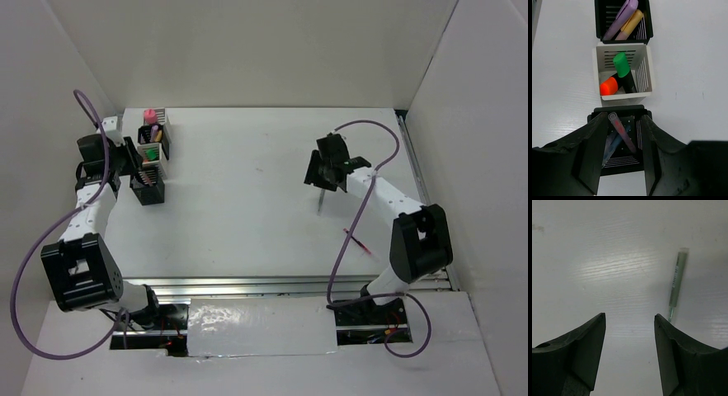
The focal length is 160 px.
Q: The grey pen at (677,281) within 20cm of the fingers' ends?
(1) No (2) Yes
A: 2
